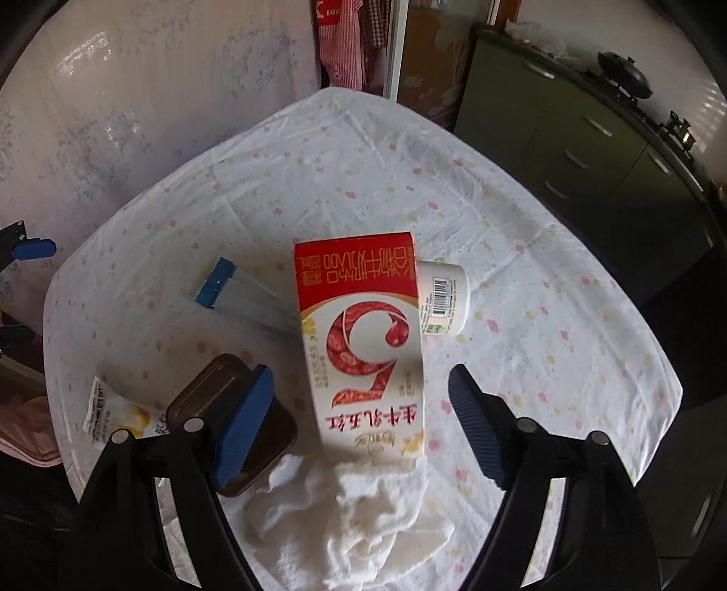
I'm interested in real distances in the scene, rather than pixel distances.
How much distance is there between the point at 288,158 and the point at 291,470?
0.944 feet

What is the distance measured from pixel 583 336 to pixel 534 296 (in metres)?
0.063

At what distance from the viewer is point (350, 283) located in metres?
0.114

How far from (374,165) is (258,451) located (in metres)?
0.268

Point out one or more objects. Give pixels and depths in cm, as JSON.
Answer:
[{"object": "red-and-white milk carton", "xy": [364, 337], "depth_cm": 11.7}, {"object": "blue-tipped sachet", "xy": [241, 296], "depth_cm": 17.6}, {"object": "brown tray", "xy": [272, 433], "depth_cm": 13.3}, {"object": "white bottle", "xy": [443, 298], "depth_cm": 15.1}]

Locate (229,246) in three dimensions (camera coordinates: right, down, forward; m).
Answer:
(-0.112, -0.044, 0.219)

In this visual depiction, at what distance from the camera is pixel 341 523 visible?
105 mm

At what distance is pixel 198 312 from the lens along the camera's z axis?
0.631 feet

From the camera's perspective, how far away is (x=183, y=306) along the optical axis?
19.4 centimetres

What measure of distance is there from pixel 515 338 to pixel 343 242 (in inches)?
6.12

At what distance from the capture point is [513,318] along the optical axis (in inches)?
7.68

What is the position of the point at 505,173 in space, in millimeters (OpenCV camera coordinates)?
(154, -131, 245)

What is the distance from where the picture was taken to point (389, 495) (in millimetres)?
109

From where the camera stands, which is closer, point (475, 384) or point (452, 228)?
point (475, 384)

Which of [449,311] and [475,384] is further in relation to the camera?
[449,311]

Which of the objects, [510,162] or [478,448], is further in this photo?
[510,162]

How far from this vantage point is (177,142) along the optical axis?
0.624m

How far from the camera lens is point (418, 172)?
0.260 metres
